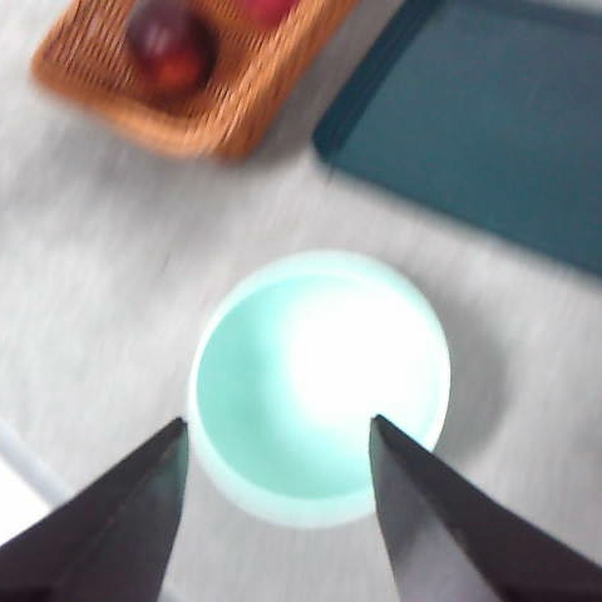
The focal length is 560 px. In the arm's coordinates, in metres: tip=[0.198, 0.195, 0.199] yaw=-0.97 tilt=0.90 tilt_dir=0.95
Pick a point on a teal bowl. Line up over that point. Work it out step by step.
Teal bowl: pixel (325, 341)
Spot straight below the gripper: (418, 513)
Offset right in the picture ≈ -0.040 m
Offset up in the picture ≈ 0.090 m
Picture right, in the arm's axes = (cos(yaw), sin(yaw)) = (cos(-0.97), sin(-0.97)) = (0.565, -0.825)
Picture up, in the arm's axes = (-sin(yaw), cos(yaw)) = (0.825, 0.565)
Move = offset right × picture right + offset up × picture up = -0.040 × (0.565, -0.825) + 0.090 × (0.825, 0.565) = (0.052, 0.084) m
New position = tip + move = (0.198, 0.195) + (0.052, 0.084) = (0.250, 0.279) m
Distance to move = √(0.052² + 0.084²) = 0.099 m
Lined up already (within 0.02 m)? 0.099 ≥ 0.02, so no
